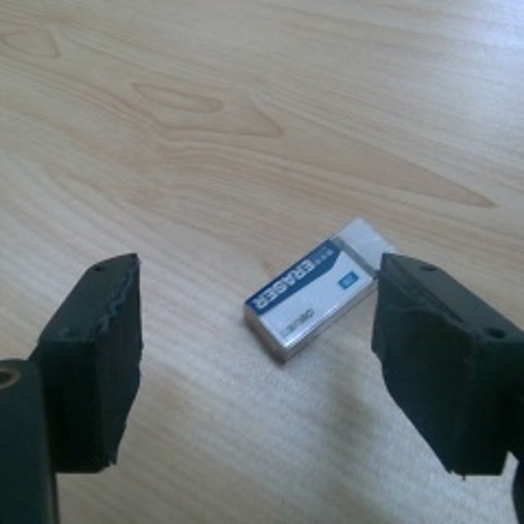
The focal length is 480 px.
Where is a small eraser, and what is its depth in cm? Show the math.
Pixel: (326, 282)
Opposite edges: (258, 337), (381, 238)
Size in the image = sqrt((381 - 258)^2 + (337 - 238)^2) = 158 px
Actual size ≈ 4.5 cm
Depth = focal length * actual size / size in the image = 480 * 4.5 / 158 = 13.7 cm
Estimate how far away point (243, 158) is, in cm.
16.3
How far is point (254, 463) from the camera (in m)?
0.118
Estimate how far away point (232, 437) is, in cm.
12.2
